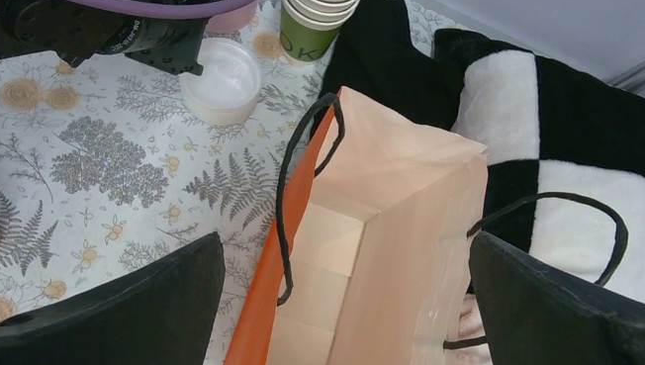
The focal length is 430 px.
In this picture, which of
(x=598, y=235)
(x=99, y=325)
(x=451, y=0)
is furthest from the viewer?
(x=451, y=0)

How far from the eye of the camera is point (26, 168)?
474mm

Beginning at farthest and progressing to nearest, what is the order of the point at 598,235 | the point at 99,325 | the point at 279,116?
the point at 279,116, the point at 598,235, the point at 99,325

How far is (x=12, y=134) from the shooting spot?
18.93 inches

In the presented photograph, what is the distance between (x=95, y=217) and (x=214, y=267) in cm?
39.6

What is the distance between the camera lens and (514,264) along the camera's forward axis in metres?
0.105

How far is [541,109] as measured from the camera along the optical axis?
1.431 ft

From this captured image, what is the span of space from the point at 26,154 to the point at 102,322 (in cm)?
49.0

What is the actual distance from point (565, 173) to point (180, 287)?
0.394 metres

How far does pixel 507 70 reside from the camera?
47.3cm

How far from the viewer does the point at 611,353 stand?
0.213ft

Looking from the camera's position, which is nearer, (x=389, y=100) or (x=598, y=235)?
(x=598, y=235)

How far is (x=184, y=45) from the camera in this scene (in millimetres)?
384

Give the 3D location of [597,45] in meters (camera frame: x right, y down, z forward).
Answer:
(0.444, -0.221, 0.664)

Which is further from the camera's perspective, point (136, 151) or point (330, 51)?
point (330, 51)

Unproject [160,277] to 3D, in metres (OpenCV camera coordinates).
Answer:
(-0.038, 0.022, 0.103)

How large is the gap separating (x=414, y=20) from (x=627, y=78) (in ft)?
1.255

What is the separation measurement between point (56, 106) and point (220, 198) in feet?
0.684

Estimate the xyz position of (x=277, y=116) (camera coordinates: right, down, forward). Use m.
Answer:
(-0.057, -0.085, 0.555)

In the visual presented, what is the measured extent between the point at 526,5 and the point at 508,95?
0.275 meters

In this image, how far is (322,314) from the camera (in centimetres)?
49.5

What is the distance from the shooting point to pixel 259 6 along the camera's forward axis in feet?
1.956

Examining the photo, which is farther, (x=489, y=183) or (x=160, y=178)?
(x=160, y=178)
